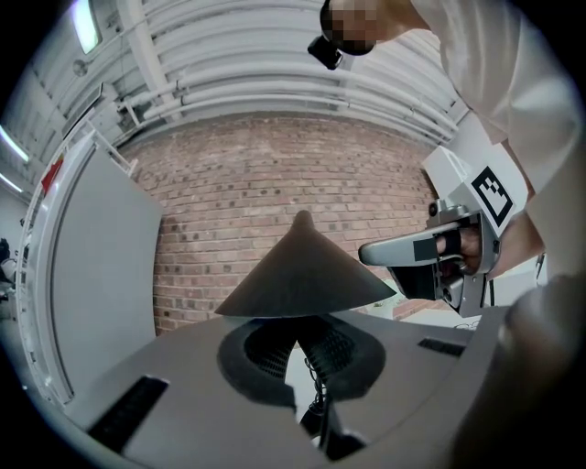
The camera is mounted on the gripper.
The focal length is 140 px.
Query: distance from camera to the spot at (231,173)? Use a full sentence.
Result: From the lens, the spot at (231,173) is about 0.794 metres away.
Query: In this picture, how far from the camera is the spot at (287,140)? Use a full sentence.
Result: Relative to the camera, the spot at (287,140) sits at a depth of 0.938 metres.
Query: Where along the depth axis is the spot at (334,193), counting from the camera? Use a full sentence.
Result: From where the picture was taken, the spot at (334,193) is about 0.820 metres away.
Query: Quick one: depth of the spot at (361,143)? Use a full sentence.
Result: The estimated depth of the spot at (361,143) from the camera is 1.032 metres.
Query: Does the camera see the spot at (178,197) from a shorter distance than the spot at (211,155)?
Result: Yes.
